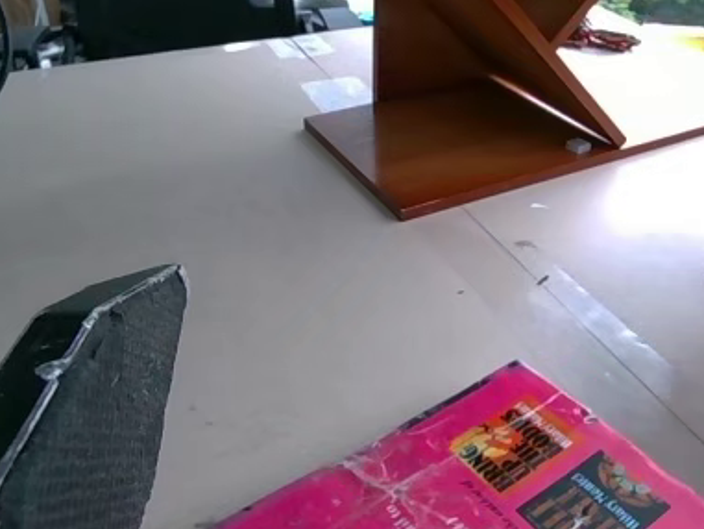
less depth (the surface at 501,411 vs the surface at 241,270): The surface at 501,411
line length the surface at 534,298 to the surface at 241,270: 151 mm
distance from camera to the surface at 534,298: 368 mm
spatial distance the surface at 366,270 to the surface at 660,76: 423 mm
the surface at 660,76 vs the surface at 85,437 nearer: The surface at 85,437
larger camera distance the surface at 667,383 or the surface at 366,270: The surface at 366,270
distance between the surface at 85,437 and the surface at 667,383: 292 mm
